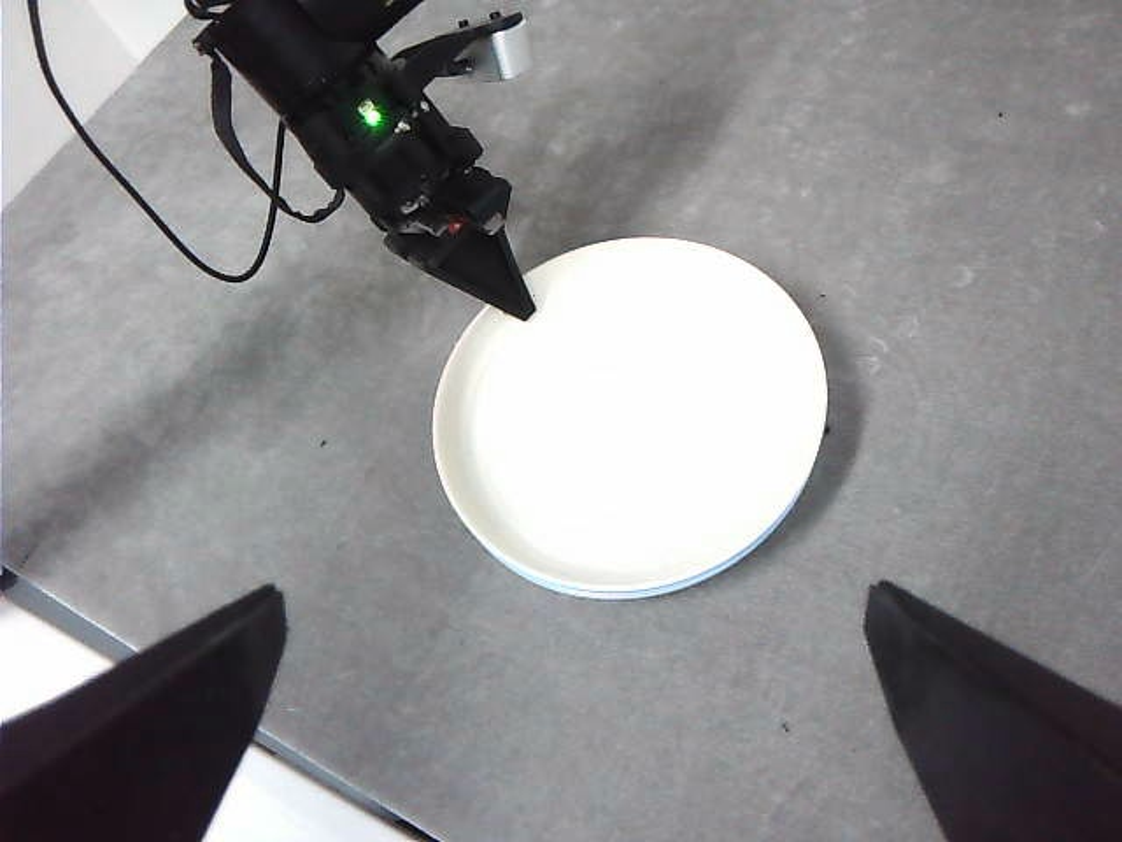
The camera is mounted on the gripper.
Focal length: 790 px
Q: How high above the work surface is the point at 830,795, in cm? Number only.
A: 0.0
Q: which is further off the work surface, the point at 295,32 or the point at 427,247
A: point at 295,32
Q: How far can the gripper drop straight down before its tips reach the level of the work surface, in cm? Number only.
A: 25.9
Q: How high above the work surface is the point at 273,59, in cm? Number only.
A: 19.3
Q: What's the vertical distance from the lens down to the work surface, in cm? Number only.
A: 37.6
